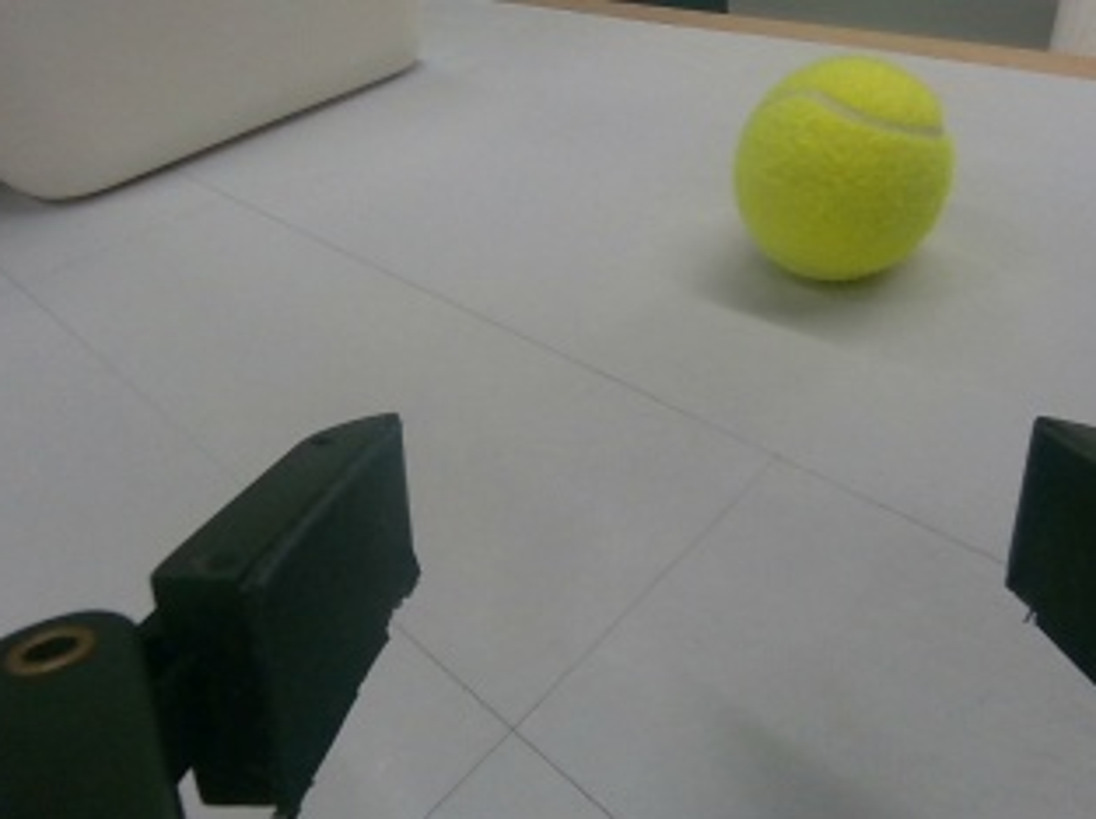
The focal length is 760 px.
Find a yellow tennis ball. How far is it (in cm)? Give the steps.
Location: (845, 159)
Edges: (843, 57), (843, 278)
Span in the image = 278 − 57 = 221 px
Real span ≈ 6.3 cm
Distance = focal length × real span ÷ span in the image = 760 × 6.3 ÷ 221 = 21.7 cm
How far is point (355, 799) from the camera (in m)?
0.141
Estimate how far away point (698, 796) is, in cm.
13.5
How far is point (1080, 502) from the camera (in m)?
0.087
